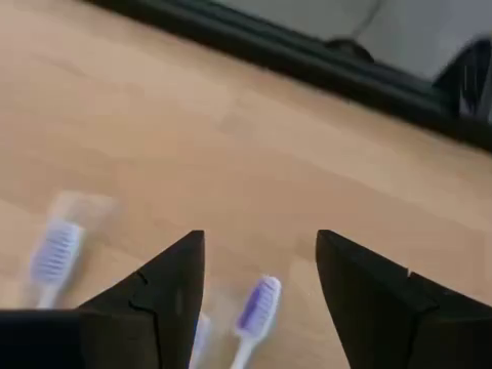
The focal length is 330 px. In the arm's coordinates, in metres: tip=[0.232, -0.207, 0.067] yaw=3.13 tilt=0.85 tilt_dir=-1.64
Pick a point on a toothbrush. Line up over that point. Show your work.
Toothbrush: pixel (257, 317)
Going straight down, the gripper lands at: (240, 285)
Error right in the image: about 0.008 m
Error up in the image: about -0.016 m
Image right, in the arm's axes = (cos(yaw), sin(yaw)) = (cos(3.13), sin(3.13)) = (-1.000, 0.012)
Image up, in the arm's axes = (-sin(yaw), cos(yaw)) = (-0.012, -1.000)
Move = error right * image right + error up * image up = 0.008 * (-1.000, 0.012) + (-0.016) * (-0.012, -1.000) = (-0.008, 0.016) m
Goal = tip + move = (0.232, -0.207) + (-0.008, 0.016) = (0.224, -0.191) m
Length of the move = sqrt((-0.008)^2 + 0.016^2) = 0.018 m
Lined up before moving (within 0.02 m)? 0.018 < 0.02, so yes
